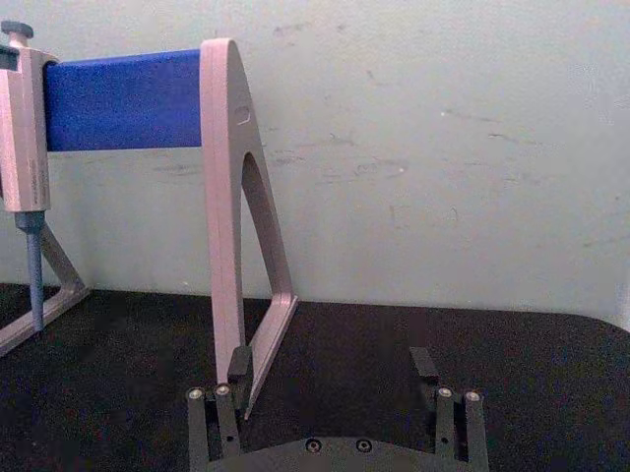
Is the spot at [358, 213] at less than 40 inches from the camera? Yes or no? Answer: Yes
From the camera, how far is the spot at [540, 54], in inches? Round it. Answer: Around 13 inches
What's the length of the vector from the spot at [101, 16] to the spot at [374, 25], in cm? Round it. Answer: Around 27 centimetres
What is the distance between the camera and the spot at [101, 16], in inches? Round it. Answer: Around 15 inches
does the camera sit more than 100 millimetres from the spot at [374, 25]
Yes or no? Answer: Yes
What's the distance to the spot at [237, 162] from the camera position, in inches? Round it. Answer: Around 11 inches
